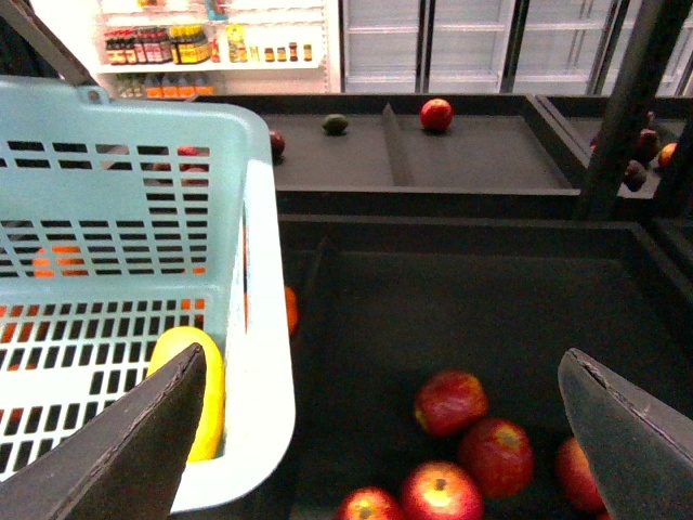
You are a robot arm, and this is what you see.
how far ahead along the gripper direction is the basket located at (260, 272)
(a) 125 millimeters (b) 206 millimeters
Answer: (a) 125 millimeters
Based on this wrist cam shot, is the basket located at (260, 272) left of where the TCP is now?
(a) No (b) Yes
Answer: (b) Yes
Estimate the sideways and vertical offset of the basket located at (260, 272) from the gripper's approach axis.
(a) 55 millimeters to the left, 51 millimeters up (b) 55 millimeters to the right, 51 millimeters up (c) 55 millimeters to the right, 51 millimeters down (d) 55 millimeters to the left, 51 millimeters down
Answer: (d) 55 millimeters to the left, 51 millimeters down
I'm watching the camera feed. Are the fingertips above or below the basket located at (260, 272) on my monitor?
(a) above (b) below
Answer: (b) below
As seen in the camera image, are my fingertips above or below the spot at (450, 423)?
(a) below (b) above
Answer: (b) above
